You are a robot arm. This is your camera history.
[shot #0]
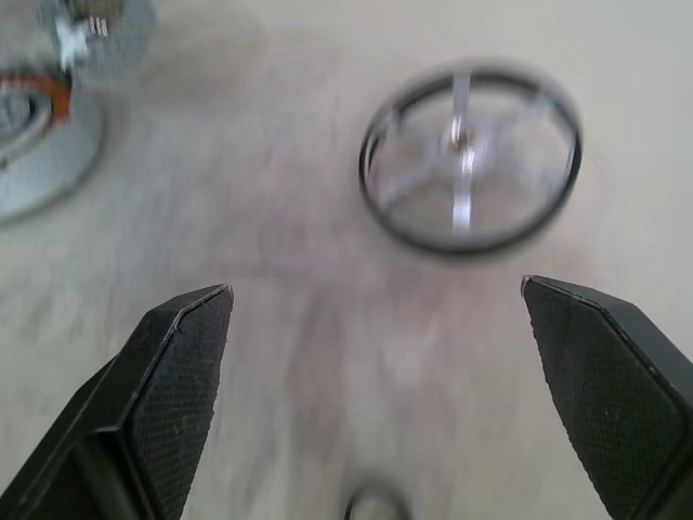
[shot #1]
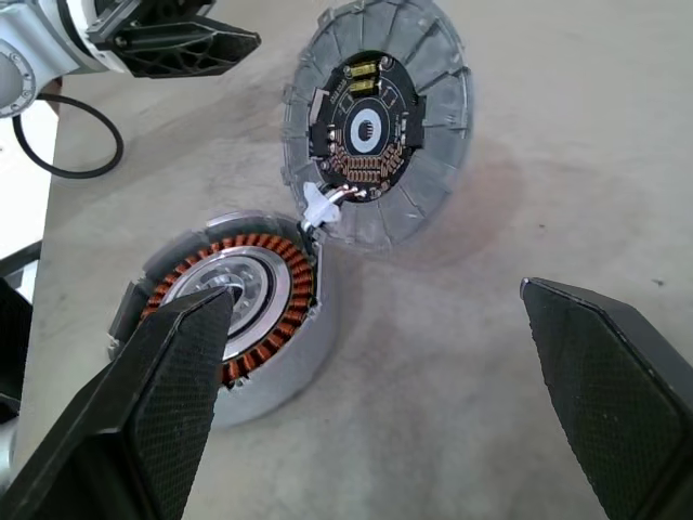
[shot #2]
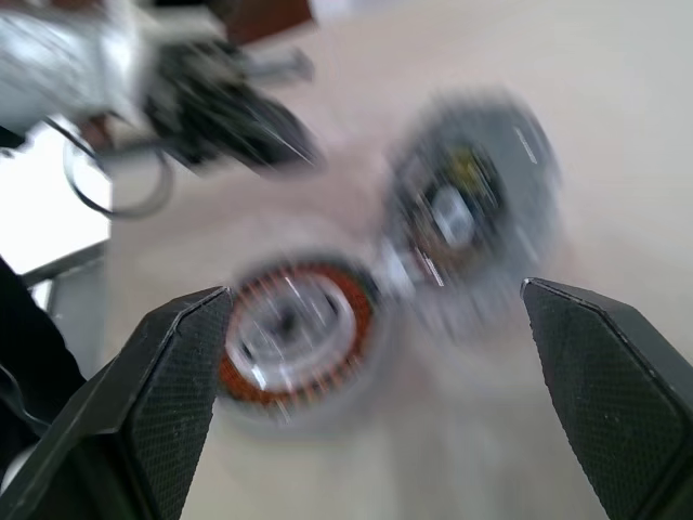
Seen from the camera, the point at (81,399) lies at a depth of 61 millimetres.
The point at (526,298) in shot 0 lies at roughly 101 millimetres from the camera.
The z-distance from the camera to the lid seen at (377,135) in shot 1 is 153 millimetres.
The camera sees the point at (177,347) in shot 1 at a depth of 73 millimetres.
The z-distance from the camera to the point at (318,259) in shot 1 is 163 millimetres.
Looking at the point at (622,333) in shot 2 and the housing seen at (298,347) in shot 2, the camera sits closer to the point at (622,333) in shot 2.
